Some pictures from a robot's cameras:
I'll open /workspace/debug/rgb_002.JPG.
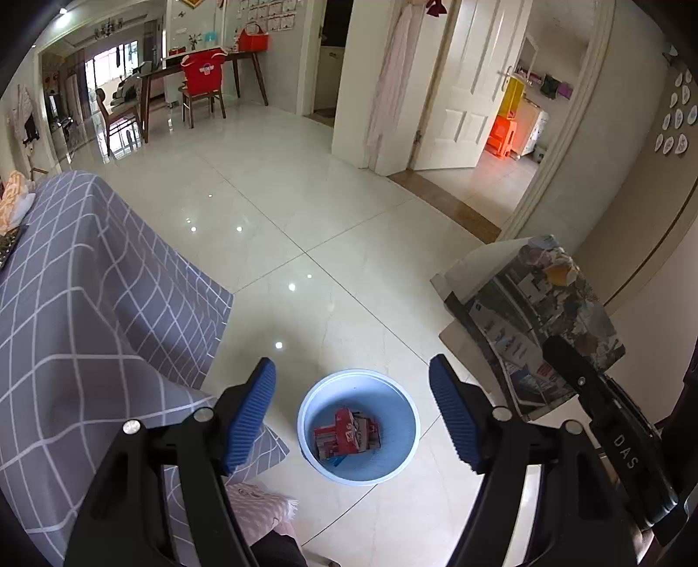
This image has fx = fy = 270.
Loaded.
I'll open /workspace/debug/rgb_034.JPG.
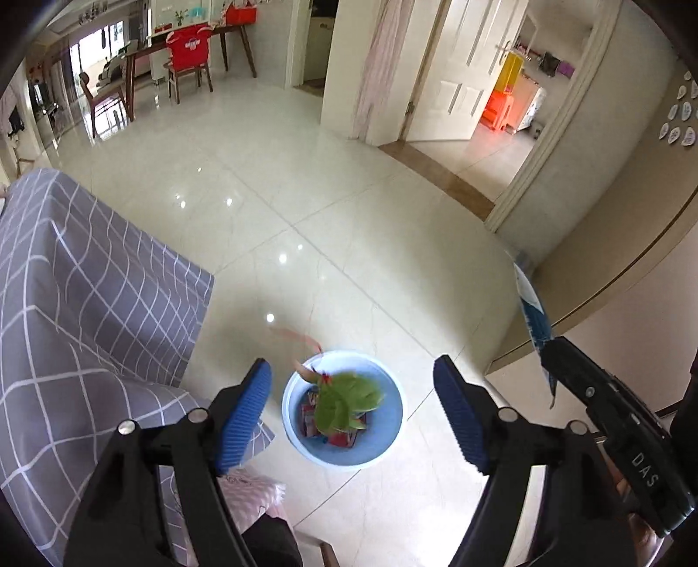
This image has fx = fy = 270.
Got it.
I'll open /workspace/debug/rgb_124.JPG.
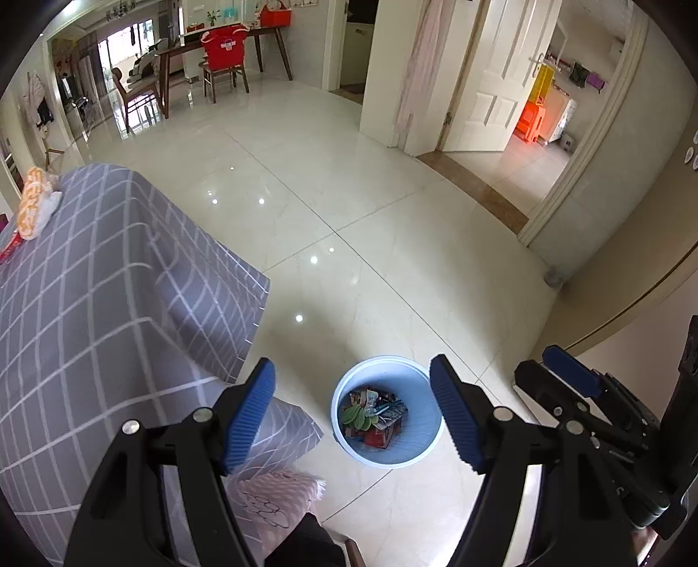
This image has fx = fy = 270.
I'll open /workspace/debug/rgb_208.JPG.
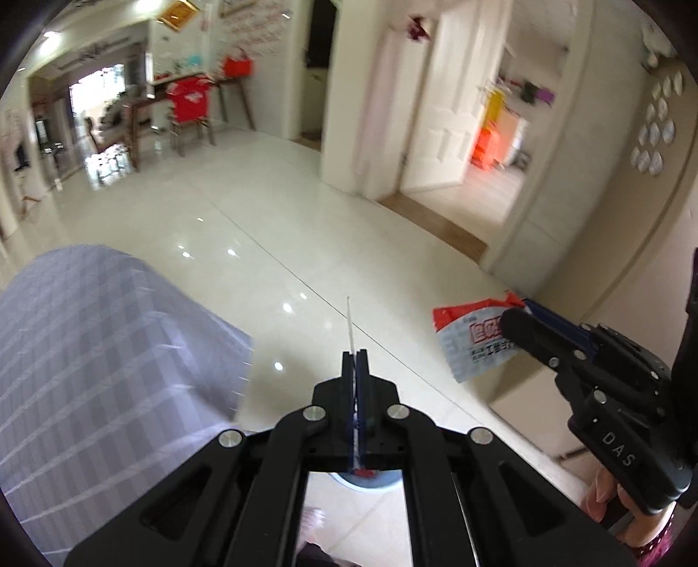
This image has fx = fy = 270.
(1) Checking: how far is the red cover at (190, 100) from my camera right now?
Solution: I'd estimate 1.61 m.
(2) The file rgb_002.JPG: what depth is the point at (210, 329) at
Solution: About 0.40 m.
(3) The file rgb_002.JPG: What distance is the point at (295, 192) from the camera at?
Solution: About 1.30 m.
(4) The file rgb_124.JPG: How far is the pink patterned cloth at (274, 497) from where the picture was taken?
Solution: It's roughly 0.27 m from the lens.
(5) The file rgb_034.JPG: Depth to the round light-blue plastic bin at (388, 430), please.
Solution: Roughly 0.51 m.
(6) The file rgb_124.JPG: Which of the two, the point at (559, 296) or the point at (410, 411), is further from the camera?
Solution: I think the point at (559, 296).
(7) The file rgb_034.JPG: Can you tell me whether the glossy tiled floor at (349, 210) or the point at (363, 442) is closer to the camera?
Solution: The point at (363, 442), by the look of it.
